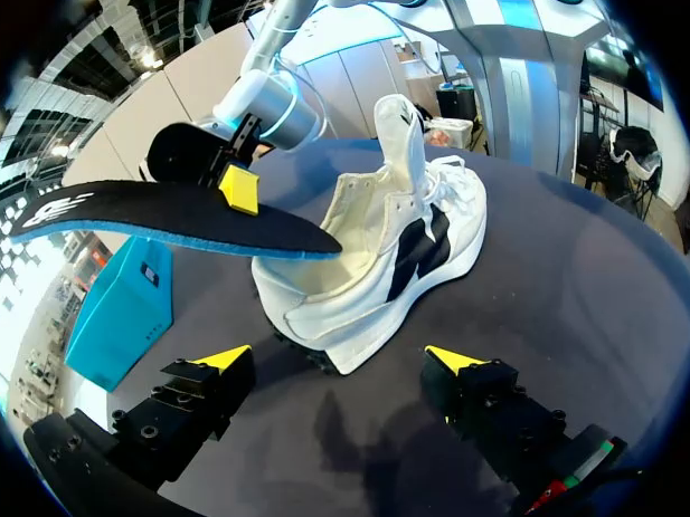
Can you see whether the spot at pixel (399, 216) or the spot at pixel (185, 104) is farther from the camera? The spot at pixel (185, 104).
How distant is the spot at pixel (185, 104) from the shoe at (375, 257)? 227.2 cm.
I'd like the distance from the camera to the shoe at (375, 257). 16.2 cm.
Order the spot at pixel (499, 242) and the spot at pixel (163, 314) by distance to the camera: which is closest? The spot at pixel (499, 242).
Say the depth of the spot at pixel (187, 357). 27.2 cm.
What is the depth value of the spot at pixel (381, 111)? 17.3 cm.
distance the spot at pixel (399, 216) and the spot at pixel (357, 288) 6.0 cm.
